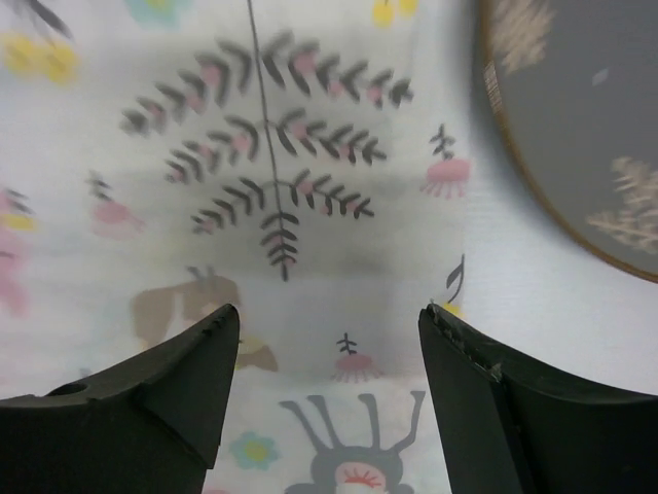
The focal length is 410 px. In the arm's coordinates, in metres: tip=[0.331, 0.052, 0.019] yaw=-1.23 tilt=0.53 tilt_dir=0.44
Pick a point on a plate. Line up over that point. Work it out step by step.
Plate: at (572, 66)
Going straight down, the gripper lands at: (332, 284)
Offset right in the image ≈ 0.081 m
Offset up in the image ≈ 0.085 m
Image right, in the arm's axes = (cos(yaw), sin(yaw)) = (cos(-1.23), sin(-1.23)) = (0.334, -0.942)
Image up, in the arm's axes = (-sin(yaw), cos(yaw)) = (0.942, 0.334)
Move = offset right · image right + offset up · image up = 0.081 · (0.334, -0.942) + 0.085 · (0.942, 0.334) = (0.107, -0.048) m
New position = tip + move = (0.331, 0.052) + (0.107, -0.048) = (0.438, 0.004) m
Distance to move = √(0.107² + (-0.048)²) = 0.117 m
Already lined up (within 0.02 m)? 0.117 ≥ 0.02, so no
